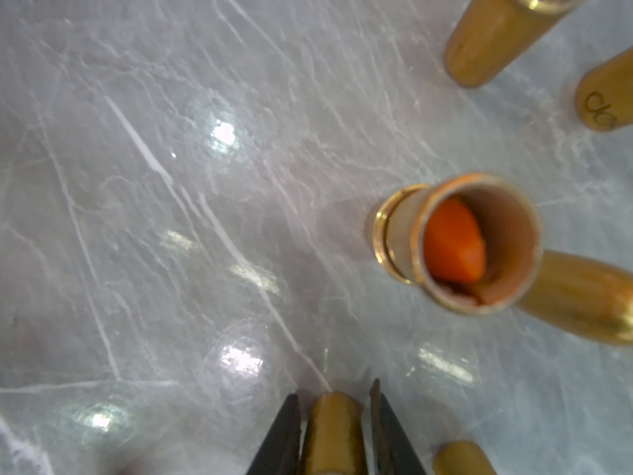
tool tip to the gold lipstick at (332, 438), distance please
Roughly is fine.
2cm
